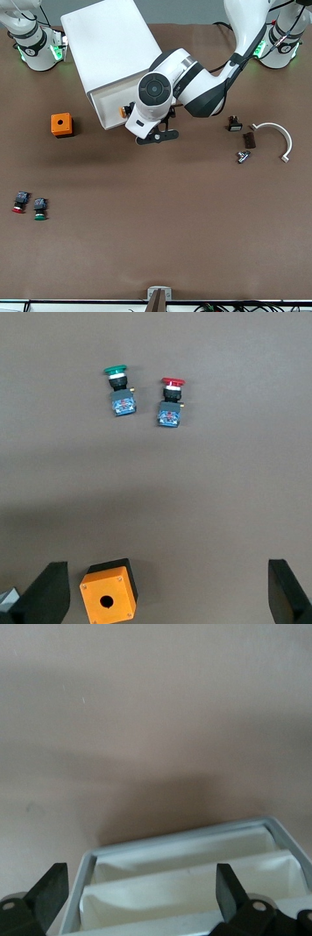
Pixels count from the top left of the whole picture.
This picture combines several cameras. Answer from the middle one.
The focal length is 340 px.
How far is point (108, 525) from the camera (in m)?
0.60
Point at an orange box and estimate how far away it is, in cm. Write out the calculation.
Position in the image: (109, 593)
Edge pixels: (101, 564), (115, 623)
Span in the image = sqrt((115 - 101)^2 + (623 - 564)^2) = 61 px
Actual span ≈ 9.6 cm
Depth = focal length * actual span / span in the image = 340 * 9.6 / 61 = 53.5 cm
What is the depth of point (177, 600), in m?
0.62
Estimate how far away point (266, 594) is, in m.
0.62
